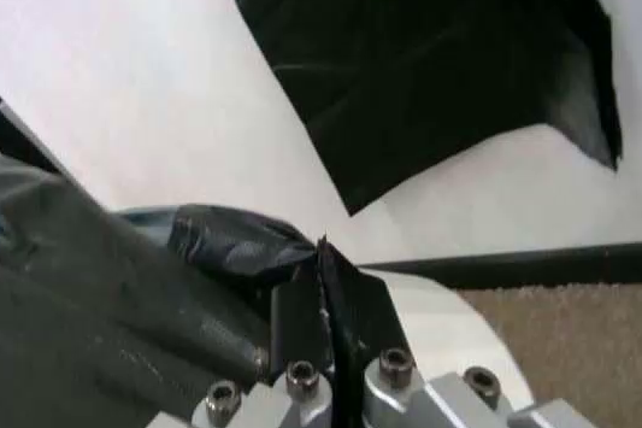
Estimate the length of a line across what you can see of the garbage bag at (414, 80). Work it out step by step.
Real size ≈ 27.4 cm
Endpoints: (287, 93), (611, 62)
Size in pixels = √((611 − 287)² + (93 − 62)²) = 325 px
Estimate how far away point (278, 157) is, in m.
0.58
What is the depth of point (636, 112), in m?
0.36
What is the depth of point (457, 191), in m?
0.50
